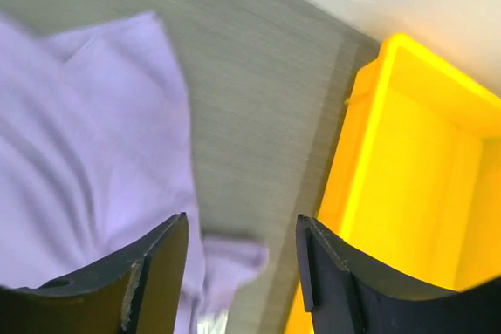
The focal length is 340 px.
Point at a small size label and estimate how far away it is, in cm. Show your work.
Position in the image: (211, 325)
Edges: (196, 330), (225, 330)
Apparent size = 225 - 196 = 29 px
True size ~ 2.7 cm
Distance = focal length * true size / apparent size = 340 * 2.7 / 29 = 31.7 cm
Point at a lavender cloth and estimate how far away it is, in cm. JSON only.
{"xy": [79, 156], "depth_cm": 27.0}
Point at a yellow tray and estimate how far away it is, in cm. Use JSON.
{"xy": [425, 193], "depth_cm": 40.8}
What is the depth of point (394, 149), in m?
0.39
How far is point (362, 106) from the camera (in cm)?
33.1
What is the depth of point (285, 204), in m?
0.34
